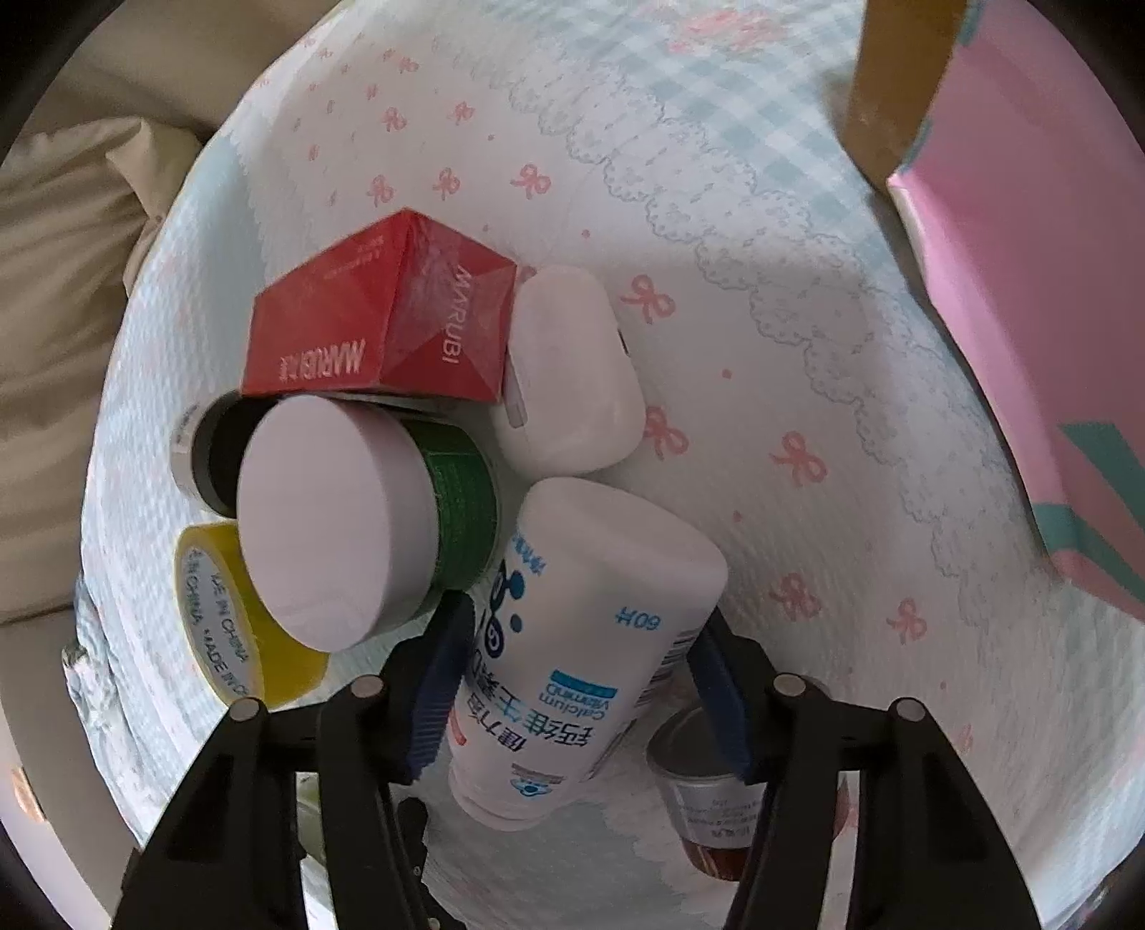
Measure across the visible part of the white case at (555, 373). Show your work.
Real span ≈ 3.7 cm
Endpoints: (504, 390), (626, 351)
Span in pixels = √((626 - 504)² + (390 - 351)²) = 128 px
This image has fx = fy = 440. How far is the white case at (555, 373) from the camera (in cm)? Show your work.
Distance from the camera = focal length × real span / span in pixels = 440 × 3.7 / 128 = 12.7 cm
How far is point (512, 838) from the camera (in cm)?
15.3
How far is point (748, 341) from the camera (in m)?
0.113
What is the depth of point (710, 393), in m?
0.118
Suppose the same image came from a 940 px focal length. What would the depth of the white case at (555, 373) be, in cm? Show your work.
Distance from the camera = focal length × real span / span in pixels = 940 × 3.7 / 128 = 27.2 cm
